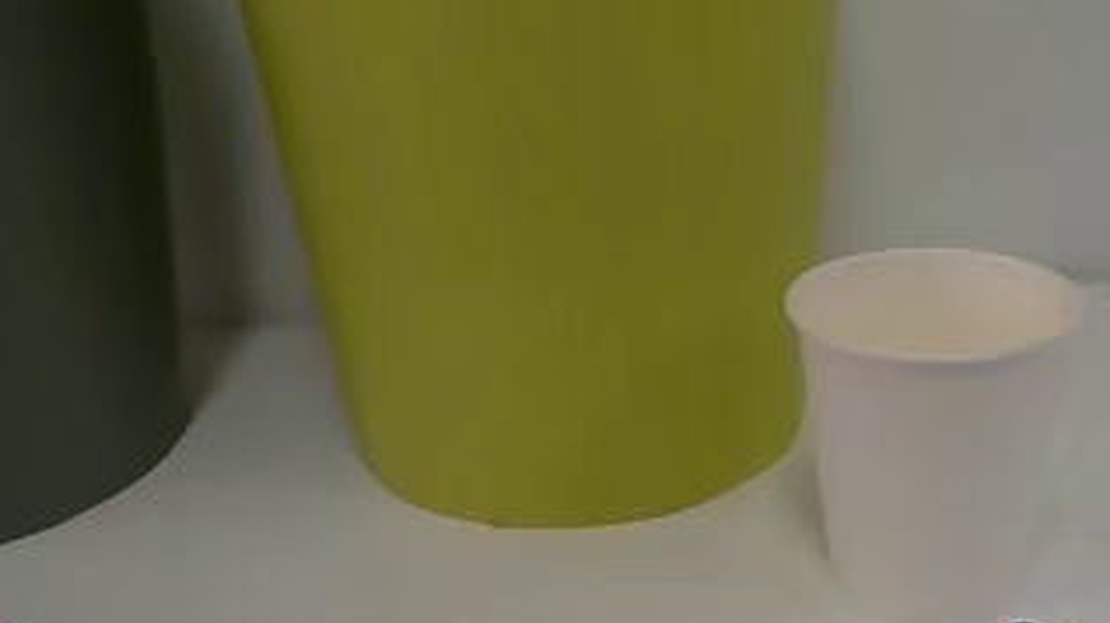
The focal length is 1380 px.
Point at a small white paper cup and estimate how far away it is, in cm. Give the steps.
Pixel: (933, 414)
Opposite edges: (810, 437), (1055, 437)
Size in the image = 1055 - 810 = 245 px
Actual size ~ 6.0 cm
Distance = focal length * actual size / size in the image = 1380 * 6.0 / 245 = 33.8 cm
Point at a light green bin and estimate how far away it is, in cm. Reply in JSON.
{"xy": [547, 96], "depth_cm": 36.2}
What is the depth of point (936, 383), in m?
0.318
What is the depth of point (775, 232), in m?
0.408
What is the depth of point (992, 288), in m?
0.363
